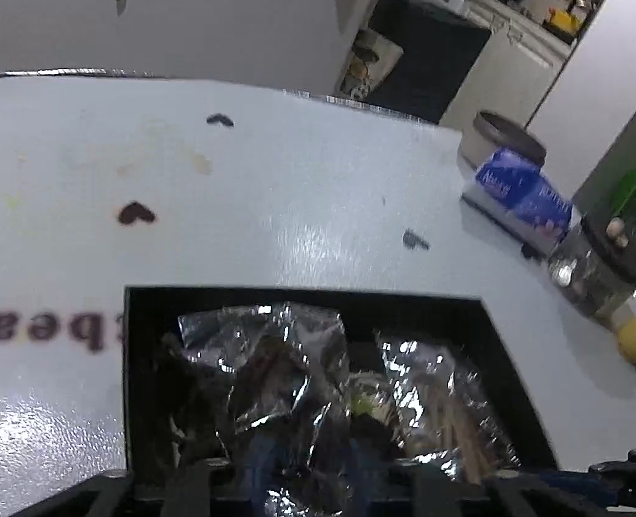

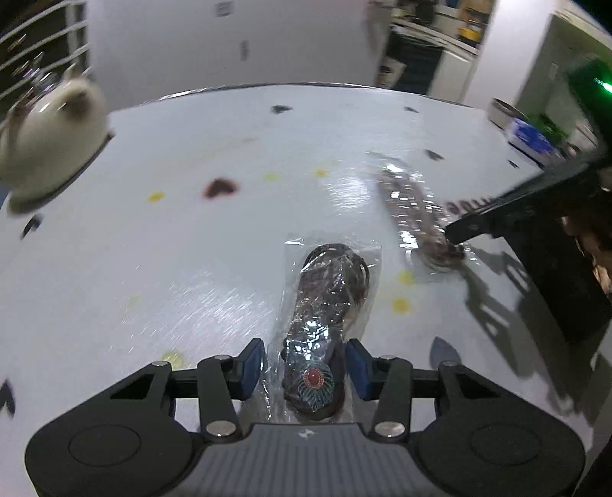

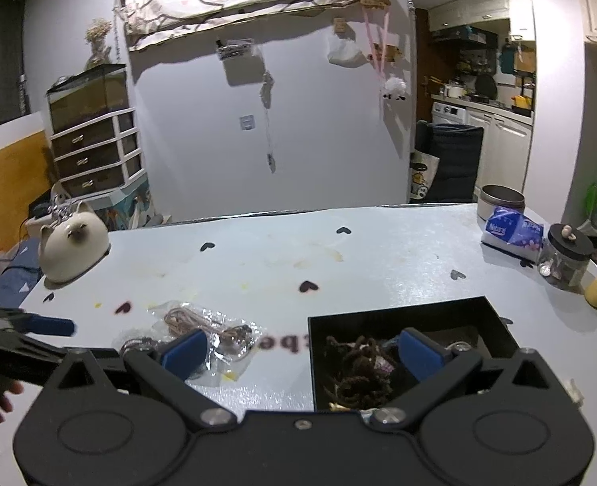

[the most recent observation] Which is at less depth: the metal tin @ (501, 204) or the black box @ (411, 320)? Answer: The nearer one is the black box.
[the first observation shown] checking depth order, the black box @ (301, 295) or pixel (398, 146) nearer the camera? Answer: Should be the black box @ (301, 295).
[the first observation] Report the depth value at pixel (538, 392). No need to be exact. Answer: Roughly 322 mm from the viewpoint.
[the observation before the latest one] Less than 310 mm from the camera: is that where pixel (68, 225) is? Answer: Yes
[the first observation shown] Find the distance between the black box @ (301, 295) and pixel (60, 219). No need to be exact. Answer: approx 193 mm
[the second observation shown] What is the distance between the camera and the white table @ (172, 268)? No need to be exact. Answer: It's roughly 190 mm from the lens.
